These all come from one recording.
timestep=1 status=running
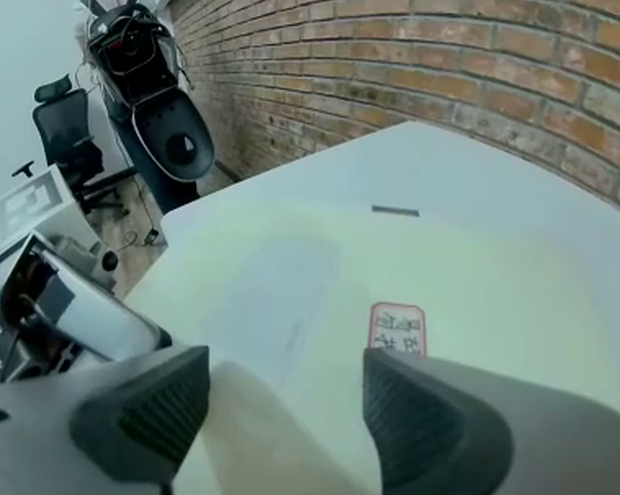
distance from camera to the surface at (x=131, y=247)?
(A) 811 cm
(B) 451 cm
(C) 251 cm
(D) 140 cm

(D) 140 cm

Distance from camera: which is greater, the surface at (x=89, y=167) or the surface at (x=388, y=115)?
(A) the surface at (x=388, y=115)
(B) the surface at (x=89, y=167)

(B) the surface at (x=89, y=167)

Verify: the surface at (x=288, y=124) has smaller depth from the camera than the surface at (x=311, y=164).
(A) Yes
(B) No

(B) No

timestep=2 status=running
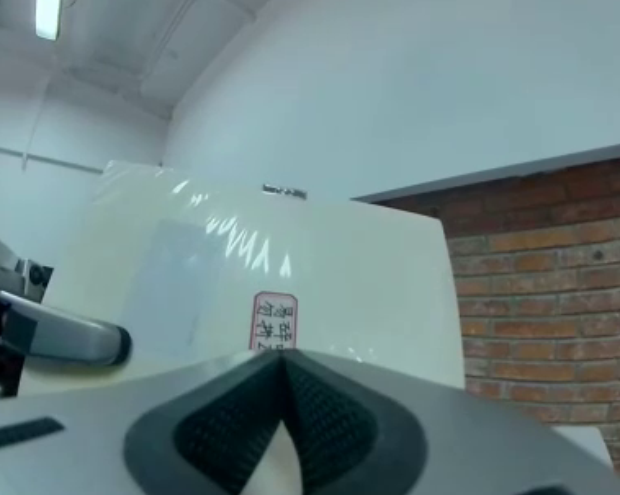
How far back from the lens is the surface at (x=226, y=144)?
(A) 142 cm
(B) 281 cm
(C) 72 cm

(A) 142 cm

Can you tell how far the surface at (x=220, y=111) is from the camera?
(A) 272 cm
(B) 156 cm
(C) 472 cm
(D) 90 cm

(B) 156 cm

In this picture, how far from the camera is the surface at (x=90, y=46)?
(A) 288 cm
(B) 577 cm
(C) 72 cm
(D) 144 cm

(D) 144 cm

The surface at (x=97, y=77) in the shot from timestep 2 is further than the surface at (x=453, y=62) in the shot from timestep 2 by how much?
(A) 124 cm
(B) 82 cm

(A) 124 cm

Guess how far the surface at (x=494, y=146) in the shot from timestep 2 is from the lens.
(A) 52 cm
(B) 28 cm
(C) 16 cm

(A) 52 cm

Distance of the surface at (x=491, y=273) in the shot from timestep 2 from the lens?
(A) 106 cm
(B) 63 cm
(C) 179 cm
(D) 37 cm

(B) 63 cm

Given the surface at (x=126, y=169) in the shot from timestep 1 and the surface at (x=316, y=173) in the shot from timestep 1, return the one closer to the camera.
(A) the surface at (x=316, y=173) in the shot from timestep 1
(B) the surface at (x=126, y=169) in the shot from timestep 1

(A) the surface at (x=316, y=173) in the shot from timestep 1

